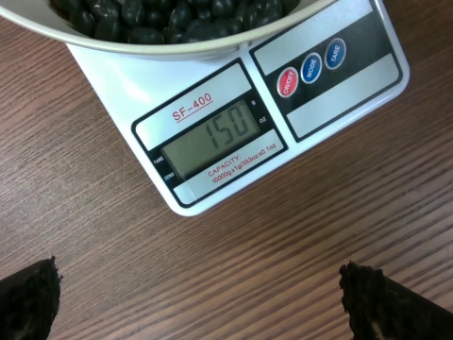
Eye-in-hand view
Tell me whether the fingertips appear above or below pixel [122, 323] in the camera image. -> Above.
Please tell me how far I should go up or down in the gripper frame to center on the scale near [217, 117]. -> Up: 2.6 cm.
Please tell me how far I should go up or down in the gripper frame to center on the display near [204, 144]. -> Up: 1.2 cm.
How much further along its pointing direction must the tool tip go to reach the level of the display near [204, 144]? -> 8.4 cm.
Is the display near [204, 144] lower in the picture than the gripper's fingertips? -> No.
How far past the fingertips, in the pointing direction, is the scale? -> 8.8 cm.
